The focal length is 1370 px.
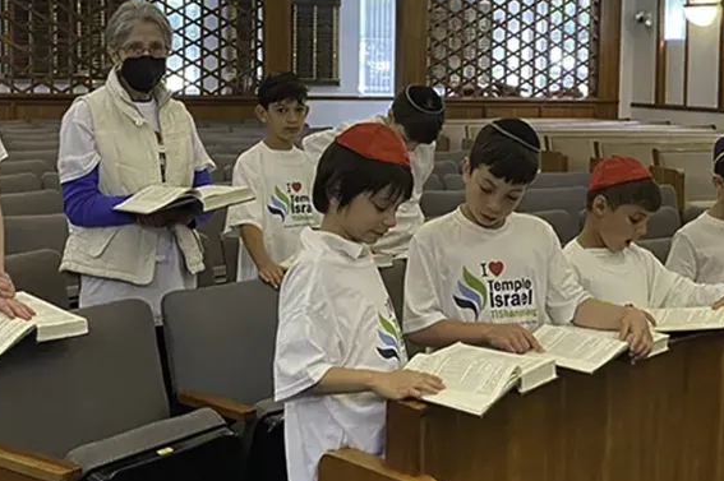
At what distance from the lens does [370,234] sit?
2631 mm

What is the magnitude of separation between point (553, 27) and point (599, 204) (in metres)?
12.9

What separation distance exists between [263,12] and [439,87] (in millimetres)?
2103

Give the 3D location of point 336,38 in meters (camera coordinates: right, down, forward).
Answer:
(-0.33, -2.57, 17.61)

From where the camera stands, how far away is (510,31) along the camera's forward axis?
1558 centimetres

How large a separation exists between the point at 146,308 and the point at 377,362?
82 centimetres

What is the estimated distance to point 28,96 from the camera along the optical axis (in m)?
13.7

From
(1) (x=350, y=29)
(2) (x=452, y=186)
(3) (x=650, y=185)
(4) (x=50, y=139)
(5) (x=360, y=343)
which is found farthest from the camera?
(1) (x=350, y=29)

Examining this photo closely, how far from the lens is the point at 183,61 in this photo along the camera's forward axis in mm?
14458

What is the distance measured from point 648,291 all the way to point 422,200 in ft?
8.26

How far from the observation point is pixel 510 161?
2941 mm

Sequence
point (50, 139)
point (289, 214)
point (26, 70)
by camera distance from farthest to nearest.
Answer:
1. point (26, 70)
2. point (50, 139)
3. point (289, 214)

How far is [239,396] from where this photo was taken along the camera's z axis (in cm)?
346

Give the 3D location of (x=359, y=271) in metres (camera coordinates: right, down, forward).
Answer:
(0.00, 0.06, 2.64)

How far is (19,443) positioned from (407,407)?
3.11ft

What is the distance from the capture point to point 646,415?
2.88 m

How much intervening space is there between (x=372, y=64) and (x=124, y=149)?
47.9ft

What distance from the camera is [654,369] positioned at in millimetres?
2889

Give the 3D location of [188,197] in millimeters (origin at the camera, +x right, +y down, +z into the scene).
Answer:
(-437, -109, 3462)

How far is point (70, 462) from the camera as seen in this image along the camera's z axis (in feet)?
8.75

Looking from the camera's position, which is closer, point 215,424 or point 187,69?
point 215,424

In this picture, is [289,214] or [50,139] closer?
[289,214]

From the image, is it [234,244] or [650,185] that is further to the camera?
[234,244]
